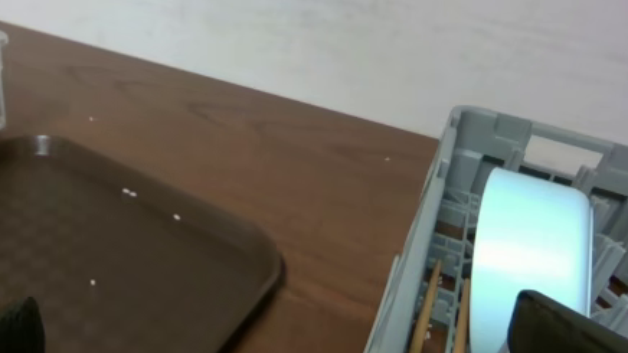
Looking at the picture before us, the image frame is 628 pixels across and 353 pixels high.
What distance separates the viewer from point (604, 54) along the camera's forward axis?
520mm

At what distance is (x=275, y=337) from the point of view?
1.004ft

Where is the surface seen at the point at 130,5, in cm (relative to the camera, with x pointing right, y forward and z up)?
(-27.1, 65.8, 25.3)

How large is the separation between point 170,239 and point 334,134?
27.7cm

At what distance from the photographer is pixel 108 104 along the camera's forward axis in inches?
21.51

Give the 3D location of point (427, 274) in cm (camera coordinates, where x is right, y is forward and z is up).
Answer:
(8.5, 36.6, -7.4)

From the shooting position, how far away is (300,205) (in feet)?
1.446

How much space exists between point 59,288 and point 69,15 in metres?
0.561

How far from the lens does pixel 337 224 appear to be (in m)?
0.427

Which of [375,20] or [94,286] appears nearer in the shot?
[94,286]

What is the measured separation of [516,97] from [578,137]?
0.507 feet

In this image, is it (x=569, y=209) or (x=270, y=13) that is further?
(x=270, y=13)

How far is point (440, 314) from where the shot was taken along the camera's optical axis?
1.088 ft

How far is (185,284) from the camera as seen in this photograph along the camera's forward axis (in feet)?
1.065

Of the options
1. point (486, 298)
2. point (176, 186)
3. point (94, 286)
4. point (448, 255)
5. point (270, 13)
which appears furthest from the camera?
point (270, 13)

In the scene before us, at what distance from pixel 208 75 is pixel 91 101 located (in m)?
0.181

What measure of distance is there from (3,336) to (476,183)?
0.440 m

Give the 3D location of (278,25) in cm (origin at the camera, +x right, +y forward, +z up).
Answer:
(-4.8, 60.9, 20.0)

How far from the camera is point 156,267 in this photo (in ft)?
1.096

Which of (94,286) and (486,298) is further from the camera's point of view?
(94,286)

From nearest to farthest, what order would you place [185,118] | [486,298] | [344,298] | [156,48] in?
1. [486,298]
2. [344,298]
3. [185,118]
4. [156,48]

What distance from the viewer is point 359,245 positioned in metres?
0.406

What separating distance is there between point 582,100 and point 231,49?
0.437m
